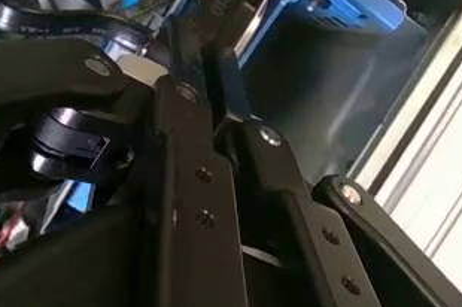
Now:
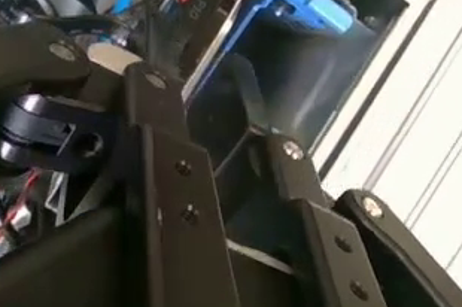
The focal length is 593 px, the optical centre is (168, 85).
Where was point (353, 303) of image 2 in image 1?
on the gripper
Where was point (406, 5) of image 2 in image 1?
out of view
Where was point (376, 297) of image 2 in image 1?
on the gripper
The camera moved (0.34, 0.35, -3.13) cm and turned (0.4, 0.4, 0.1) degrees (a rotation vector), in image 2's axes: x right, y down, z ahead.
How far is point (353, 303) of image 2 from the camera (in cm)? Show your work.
In image 1: it moves with the camera, so can't triangulate
Depth ≈ 8.0 cm
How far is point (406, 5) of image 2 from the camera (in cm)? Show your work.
In image 1: out of view, so can't triangulate
Depth ≈ 19.3 cm
